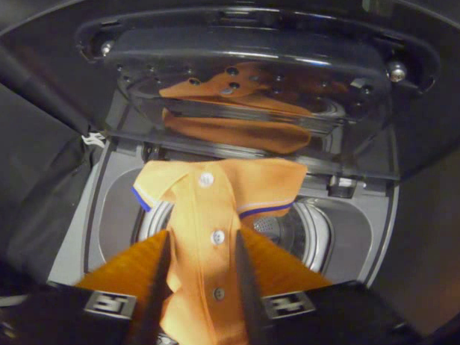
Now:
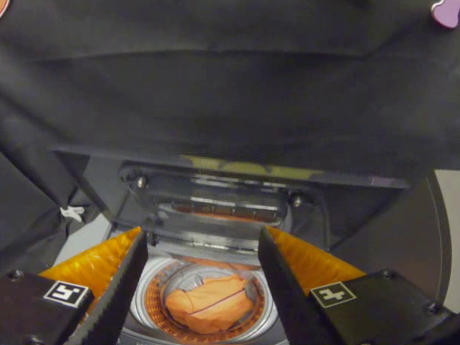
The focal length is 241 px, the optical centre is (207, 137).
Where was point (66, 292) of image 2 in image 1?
on the gripper
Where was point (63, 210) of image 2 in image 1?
[85, 138]
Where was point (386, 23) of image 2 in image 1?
out of view
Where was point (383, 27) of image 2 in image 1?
out of view
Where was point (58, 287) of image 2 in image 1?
on the gripper
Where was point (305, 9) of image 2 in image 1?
out of view
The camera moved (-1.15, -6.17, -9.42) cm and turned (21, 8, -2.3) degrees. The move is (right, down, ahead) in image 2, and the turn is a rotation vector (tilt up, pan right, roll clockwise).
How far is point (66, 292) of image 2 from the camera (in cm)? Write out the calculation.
In image 1: it moves with the camera, so can't triangulate
Depth ≈ 6.1 cm
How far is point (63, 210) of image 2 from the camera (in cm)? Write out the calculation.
In image 1: (85, 138)
Lens distortion: too large to triangulate
Depth ≈ 98.8 cm
